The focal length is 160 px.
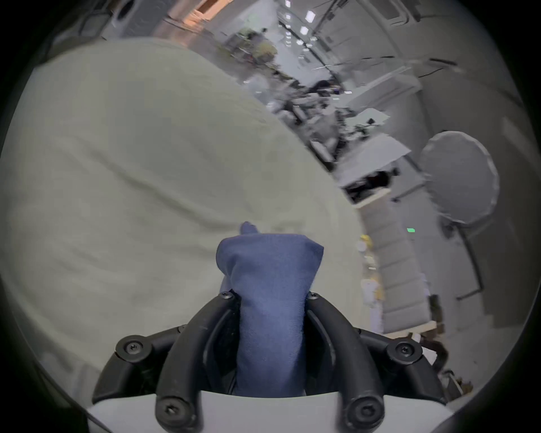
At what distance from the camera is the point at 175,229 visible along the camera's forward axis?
0.20 m

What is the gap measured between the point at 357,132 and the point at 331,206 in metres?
2.44

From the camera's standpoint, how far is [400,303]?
73.9 centimetres

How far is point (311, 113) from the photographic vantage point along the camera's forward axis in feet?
11.21

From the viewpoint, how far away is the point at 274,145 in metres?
0.61

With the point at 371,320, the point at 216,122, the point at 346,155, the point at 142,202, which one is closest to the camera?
the point at 142,202

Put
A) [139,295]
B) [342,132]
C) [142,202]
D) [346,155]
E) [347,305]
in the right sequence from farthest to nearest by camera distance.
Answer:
[346,155] → [342,132] → [347,305] → [142,202] → [139,295]

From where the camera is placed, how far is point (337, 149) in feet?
9.00

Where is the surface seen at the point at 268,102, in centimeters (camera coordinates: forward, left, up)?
(316.3, 5.4, 269.4)

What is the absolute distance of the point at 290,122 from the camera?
2.99m

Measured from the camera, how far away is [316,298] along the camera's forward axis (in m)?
0.09

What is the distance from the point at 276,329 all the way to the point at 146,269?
16.9 cm

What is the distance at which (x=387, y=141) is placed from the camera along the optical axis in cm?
259.5

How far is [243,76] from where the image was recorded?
2.97m

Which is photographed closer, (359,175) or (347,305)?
(347,305)

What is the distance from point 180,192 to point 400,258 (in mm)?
1308

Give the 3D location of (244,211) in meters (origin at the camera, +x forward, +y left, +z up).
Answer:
(0.316, 0.051, 0.011)

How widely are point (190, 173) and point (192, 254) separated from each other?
0.479 feet

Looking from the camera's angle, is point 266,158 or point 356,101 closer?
point 266,158

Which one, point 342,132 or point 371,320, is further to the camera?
point 342,132

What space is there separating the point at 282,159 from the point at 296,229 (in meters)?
0.30

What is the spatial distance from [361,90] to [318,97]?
8.981ft

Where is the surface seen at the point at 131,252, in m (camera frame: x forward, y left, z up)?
(0.142, 0.168, -0.042)
